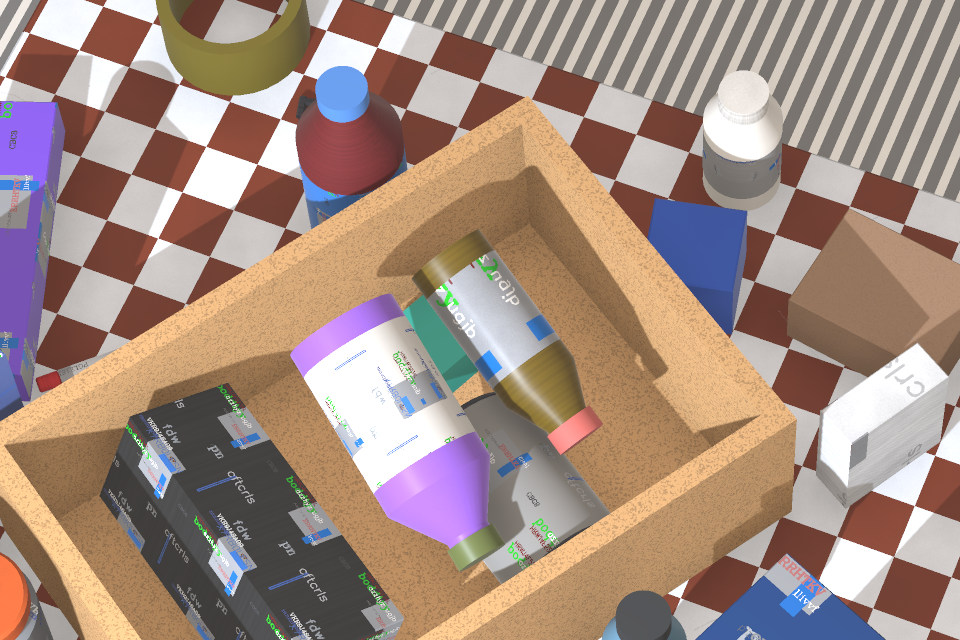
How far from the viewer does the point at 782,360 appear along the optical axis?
2.217m

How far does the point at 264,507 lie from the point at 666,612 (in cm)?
24.6

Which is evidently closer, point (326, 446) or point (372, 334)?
point (372, 334)

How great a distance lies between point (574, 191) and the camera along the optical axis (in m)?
2.146

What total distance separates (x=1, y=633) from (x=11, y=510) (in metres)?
0.103

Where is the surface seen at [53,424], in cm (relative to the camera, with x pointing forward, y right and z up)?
(209.8, -24.0, -5.9)

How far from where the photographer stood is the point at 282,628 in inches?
80.54

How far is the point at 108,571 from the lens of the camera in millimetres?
2171

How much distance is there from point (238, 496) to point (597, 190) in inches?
10.64

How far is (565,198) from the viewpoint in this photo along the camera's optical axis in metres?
2.170

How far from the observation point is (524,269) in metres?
2.251

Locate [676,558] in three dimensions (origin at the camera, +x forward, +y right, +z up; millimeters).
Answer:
(2116, 111, -135)

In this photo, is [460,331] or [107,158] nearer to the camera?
[460,331]

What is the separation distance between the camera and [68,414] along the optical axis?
210.0 cm

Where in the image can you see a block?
[703, 252]

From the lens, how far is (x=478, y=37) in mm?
3089

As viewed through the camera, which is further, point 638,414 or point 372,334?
point 638,414

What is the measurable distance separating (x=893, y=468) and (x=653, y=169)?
9.87 inches
